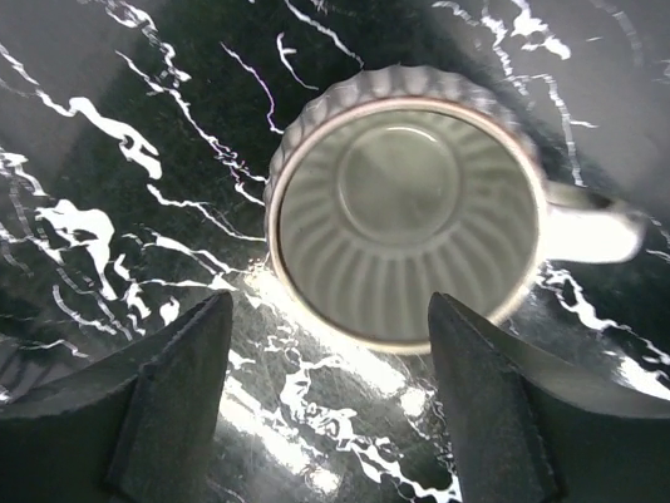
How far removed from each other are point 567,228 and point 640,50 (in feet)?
0.326

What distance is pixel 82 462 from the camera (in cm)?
6.1

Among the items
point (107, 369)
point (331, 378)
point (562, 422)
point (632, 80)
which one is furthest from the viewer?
point (331, 378)

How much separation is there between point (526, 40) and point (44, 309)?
27.5 cm

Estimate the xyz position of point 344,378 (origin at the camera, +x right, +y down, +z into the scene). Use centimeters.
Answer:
(0.5, 6.7, 26.3)

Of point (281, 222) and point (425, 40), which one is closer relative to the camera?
point (281, 222)

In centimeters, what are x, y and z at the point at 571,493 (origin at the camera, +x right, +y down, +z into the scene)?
(3.0, 3.1, 6.2)

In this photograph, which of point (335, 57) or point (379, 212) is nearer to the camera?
point (335, 57)

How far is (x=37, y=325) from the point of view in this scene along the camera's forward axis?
10.70 inches

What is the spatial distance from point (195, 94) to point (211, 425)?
0.153m

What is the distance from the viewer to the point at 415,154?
219 millimetres

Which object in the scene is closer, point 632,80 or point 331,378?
point 632,80

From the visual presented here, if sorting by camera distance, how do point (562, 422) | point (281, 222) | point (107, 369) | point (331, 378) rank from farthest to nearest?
point (331, 378), point (281, 222), point (107, 369), point (562, 422)

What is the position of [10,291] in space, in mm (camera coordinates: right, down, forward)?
(-177, 22, 266)

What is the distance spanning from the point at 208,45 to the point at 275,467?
0.755 ft

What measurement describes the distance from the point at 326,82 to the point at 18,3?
0.143 m

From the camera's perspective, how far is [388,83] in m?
0.151

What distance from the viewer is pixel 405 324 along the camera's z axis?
176mm

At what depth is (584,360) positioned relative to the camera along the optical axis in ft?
0.806

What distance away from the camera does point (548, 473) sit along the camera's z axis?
65 millimetres

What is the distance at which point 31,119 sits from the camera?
23.2cm

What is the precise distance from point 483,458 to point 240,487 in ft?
0.795

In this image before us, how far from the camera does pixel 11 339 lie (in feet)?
0.908
